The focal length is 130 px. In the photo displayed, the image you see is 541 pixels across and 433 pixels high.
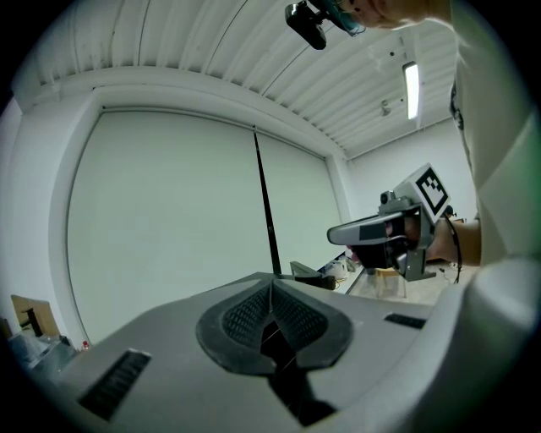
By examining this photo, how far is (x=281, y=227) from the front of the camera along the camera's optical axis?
1.418 metres

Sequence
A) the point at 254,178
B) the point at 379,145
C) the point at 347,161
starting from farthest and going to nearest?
the point at 347,161, the point at 379,145, the point at 254,178

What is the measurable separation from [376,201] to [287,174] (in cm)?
250.6

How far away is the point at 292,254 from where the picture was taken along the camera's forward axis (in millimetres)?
1425

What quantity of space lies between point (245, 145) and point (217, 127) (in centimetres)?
37.4

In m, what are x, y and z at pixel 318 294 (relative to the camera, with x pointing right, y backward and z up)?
(0.032, -0.073, -0.051)

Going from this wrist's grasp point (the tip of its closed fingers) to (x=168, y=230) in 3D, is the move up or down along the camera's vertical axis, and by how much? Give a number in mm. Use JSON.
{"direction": "down", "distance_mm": 47}

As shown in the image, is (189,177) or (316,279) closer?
(316,279)

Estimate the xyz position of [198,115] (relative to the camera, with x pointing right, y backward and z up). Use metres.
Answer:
(-0.760, -1.039, 1.077)

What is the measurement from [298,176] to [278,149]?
1.613 ft

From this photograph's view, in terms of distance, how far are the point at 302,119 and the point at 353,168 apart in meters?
2.067

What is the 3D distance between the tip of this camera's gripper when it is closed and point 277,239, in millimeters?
1253

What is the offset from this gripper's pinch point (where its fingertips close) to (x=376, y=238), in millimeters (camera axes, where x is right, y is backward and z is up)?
(123, -18, 27)

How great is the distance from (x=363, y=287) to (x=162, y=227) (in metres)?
2.861

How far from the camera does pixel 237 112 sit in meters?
1.197

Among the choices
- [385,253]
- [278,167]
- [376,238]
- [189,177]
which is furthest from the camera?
[278,167]

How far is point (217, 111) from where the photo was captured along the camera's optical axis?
110.8 centimetres

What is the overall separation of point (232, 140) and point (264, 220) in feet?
3.129

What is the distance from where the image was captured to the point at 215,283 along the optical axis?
89.7cm

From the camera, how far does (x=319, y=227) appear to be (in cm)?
186.8

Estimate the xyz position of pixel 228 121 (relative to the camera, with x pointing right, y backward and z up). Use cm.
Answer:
(-47.9, -124.5, 111.0)

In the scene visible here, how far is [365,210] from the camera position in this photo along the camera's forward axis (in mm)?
2744

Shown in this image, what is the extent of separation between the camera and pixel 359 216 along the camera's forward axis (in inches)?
102.55

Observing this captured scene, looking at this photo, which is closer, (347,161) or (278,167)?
(278,167)

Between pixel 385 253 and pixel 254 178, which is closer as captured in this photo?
pixel 385 253

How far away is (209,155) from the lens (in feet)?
3.526

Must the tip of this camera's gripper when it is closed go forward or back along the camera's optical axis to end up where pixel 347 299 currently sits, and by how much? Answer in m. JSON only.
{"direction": "back", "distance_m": 0.050}
